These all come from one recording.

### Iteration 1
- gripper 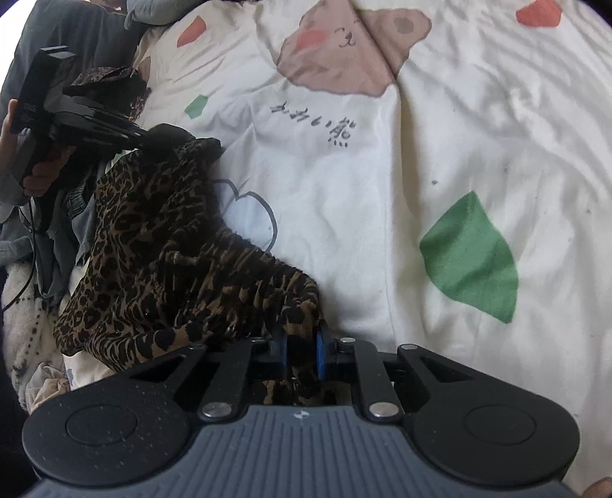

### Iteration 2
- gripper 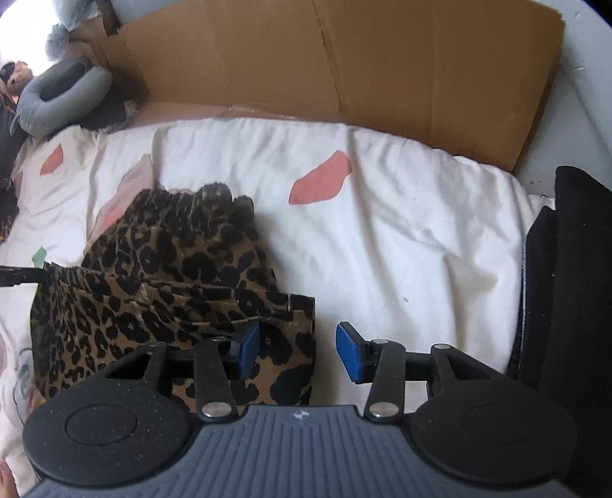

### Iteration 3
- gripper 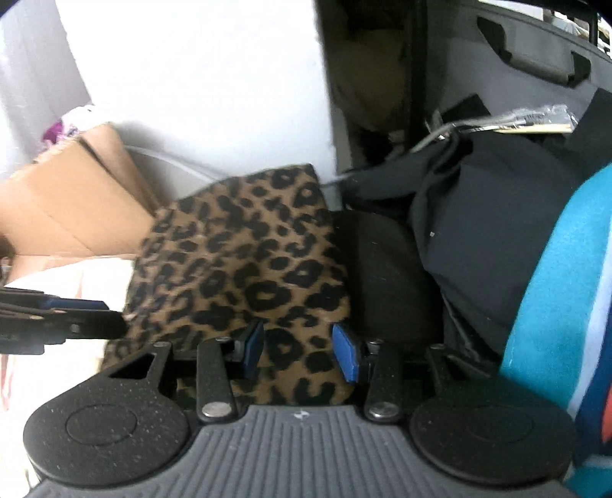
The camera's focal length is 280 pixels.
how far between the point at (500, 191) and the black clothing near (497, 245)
4.2 centimetres
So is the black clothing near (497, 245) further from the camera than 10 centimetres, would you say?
Yes
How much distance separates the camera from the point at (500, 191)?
16.9 centimetres
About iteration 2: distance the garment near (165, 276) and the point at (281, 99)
28.5 centimetres
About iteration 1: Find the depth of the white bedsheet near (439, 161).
15.4 centimetres
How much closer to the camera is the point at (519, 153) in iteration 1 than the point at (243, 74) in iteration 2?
20.5 centimetres
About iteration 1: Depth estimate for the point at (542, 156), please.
12.0 centimetres
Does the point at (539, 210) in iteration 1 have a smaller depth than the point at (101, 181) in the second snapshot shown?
Yes
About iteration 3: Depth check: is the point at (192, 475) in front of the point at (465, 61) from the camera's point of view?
Yes
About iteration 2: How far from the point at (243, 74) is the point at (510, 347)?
43.9 centimetres
